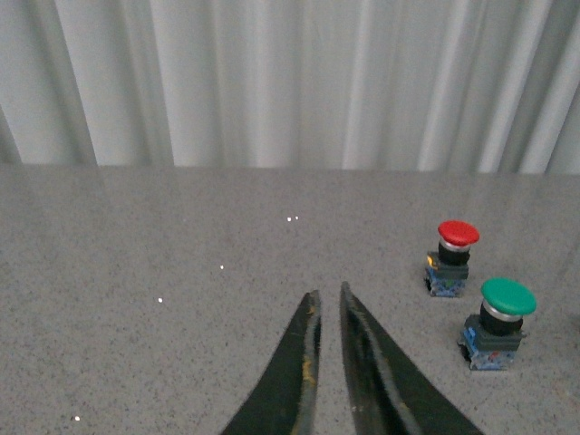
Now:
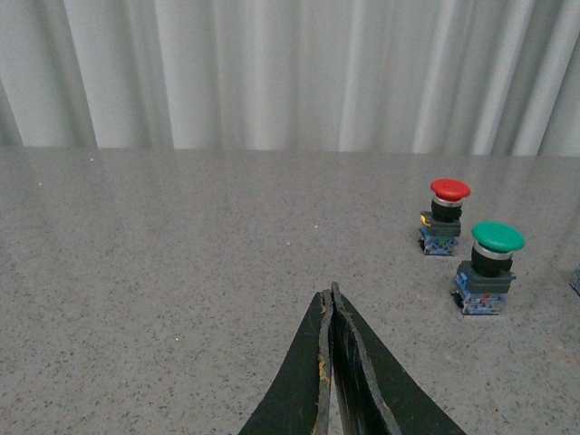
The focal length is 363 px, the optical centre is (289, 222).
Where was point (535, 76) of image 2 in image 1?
[544, 93]
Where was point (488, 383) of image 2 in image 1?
out of view
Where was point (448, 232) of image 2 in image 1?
[455, 275]
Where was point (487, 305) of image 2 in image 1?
[495, 361]
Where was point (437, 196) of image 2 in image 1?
[444, 240]
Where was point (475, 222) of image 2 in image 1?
[482, 259]
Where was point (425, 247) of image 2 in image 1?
[431, 289]
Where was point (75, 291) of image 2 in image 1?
[75, 341]
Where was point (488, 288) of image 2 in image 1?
[496, 346]
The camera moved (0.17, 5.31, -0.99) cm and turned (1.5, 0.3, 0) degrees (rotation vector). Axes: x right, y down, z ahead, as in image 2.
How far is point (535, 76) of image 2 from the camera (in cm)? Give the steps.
Same point in image 1: (544, 93)
Lens distortion: small
With the camera's turn undone = (544, 93) rotated by (-1.5, -0.3, 0) degrees = (539, 104)
Shift in y = 104 − 76 = 28 px
Pixels from centre = 104 − 222 = -118 px
Depth = (focal length × move down − pixels from centre × move ahead) ÷ shift = (363 × 5.31 − (-118) × (-0.99)) ÷ 28 = (1927.53 − 116.82) ÷ 28 = 1810.71 ÷ 28 = 64.7 cm
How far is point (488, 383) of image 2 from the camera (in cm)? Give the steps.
Same point in image 1: out of view, so can't triangulate
Estimated depth ≈ 25.2 cm
